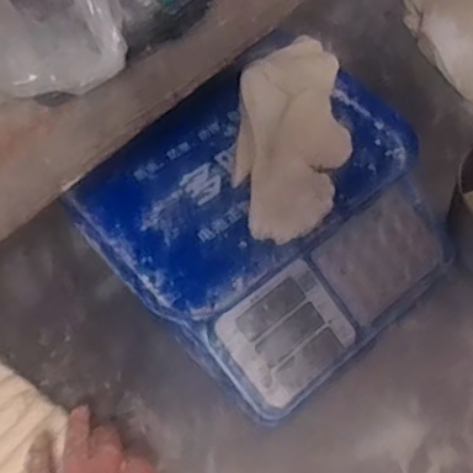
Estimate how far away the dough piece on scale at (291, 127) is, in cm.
64.4
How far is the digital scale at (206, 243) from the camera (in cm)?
66.2
